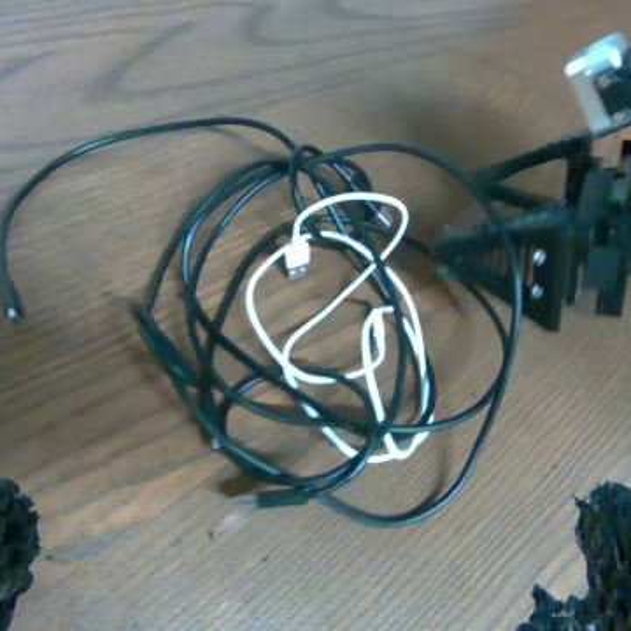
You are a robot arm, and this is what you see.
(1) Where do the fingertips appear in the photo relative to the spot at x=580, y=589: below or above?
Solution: The fingertips appear above the spot at x=580, y=589 in the photo.
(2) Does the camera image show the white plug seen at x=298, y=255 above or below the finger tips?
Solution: The white plug seen at x=298, y=255 appears above the finger tips in the camera image.
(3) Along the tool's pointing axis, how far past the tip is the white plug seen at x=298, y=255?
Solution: That'd be 26.6 cm.
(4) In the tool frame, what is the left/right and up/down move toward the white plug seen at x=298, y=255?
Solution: It's 0.8 cm to the left and 5.0 cm down in the gripper's frame.
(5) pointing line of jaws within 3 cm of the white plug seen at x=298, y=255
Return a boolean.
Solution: false
